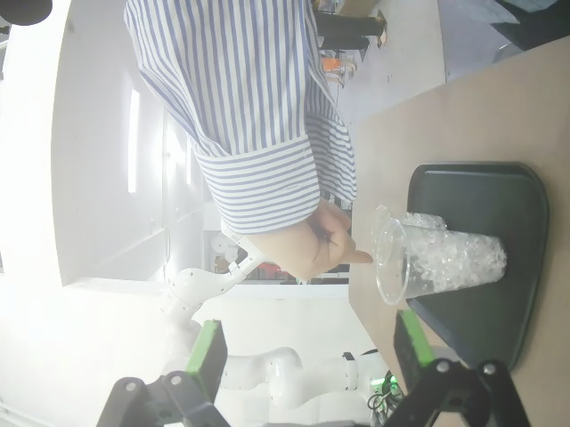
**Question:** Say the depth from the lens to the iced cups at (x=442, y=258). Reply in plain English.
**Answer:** 0.30 metres.

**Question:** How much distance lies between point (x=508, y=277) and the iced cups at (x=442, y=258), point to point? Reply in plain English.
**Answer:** About 0.10 metres apart.

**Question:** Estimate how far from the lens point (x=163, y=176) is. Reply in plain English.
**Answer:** Depth: 3.62 metres.

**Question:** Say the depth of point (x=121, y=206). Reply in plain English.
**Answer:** I'd estimate 2.72 metres.

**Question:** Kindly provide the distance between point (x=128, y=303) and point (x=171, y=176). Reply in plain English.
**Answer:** Estimated: 2.65 metres.

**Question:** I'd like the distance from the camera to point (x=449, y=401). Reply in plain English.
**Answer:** 0.08 metres from the camera.

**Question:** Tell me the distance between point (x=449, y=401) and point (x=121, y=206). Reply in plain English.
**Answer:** Just about 3.03 metres.

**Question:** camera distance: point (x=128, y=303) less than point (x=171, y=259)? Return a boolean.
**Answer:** True

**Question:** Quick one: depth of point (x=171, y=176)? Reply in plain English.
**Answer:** The depth is 3.88 metres.

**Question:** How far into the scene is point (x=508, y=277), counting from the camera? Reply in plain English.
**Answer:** Approximately 0.30 metres.

